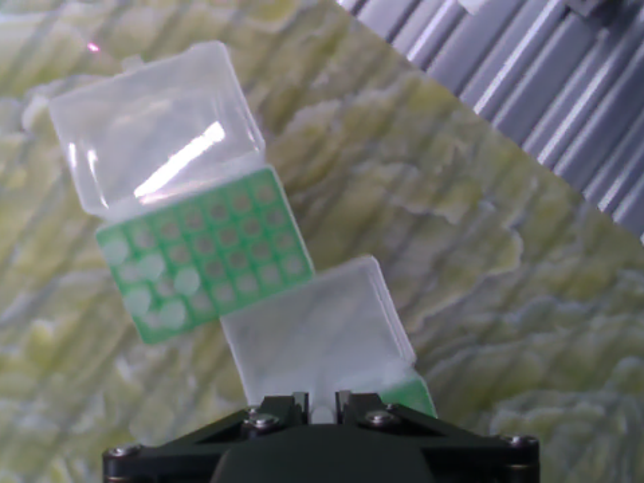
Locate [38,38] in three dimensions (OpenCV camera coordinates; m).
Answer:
(-0.230, -0.165, 0.497)

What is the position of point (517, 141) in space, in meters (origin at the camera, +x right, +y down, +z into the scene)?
(0.184, -0.094, 0.568)

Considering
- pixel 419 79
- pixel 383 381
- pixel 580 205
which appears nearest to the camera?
pixel 383 381

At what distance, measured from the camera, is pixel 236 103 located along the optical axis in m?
0.524

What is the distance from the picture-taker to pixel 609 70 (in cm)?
57.3

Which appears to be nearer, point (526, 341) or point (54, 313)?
point (54, 313)

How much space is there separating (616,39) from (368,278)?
0.326 metres

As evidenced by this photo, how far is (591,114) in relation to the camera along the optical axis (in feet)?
1.888

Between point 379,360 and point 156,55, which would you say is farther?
point 379,360

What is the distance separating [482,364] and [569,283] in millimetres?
116

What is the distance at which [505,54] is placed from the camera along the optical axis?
555mm

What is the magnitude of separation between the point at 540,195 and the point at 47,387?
480 mm

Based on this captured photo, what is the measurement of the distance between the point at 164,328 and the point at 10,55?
27.0cm

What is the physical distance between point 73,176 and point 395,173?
0.279 metres

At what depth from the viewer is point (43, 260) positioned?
20.54 inches

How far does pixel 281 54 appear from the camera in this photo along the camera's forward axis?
52.4 centimetres

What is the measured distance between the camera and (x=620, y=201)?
59.0 centimetres

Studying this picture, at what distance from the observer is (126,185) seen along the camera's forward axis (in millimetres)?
521

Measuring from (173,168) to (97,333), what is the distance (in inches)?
6.27

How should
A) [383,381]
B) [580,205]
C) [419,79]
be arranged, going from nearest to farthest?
[383,381]
[419,79]
[580,205]

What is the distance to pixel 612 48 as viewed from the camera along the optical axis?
1.872ft

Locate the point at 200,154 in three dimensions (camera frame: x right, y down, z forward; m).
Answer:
(-0.105, -0.075, 0.525)
